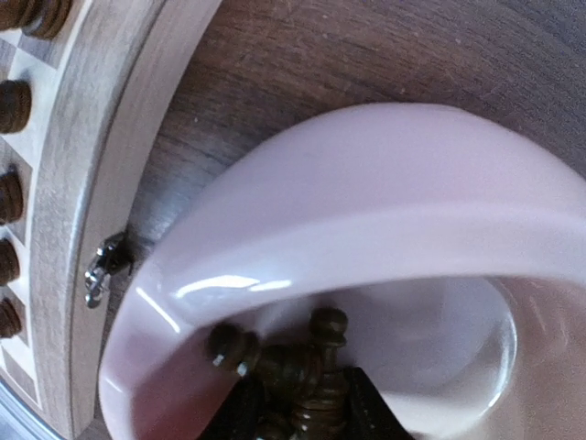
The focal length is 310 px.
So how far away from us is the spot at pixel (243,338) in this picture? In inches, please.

2.8 inches

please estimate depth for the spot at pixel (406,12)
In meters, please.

0.065 meters

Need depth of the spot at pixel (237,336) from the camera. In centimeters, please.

7.0 centimeters

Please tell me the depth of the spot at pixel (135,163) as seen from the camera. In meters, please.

0.082 meters

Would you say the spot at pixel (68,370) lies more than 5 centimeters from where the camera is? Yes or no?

yes

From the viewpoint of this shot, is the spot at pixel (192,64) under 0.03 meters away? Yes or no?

no

